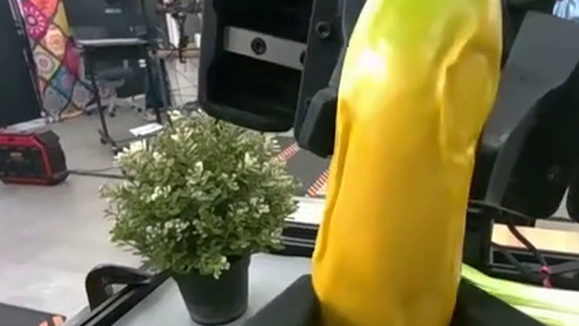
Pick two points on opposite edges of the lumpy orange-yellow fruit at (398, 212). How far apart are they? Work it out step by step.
Real size ≈ 2.7 cm
Edges: (326, 208), (464, 217)
Apparent size = √((464 - 326)² + (217 - 208)²) = 138 px
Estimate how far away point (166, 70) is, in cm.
417.9
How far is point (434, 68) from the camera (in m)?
0.075
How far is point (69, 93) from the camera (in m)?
4.683
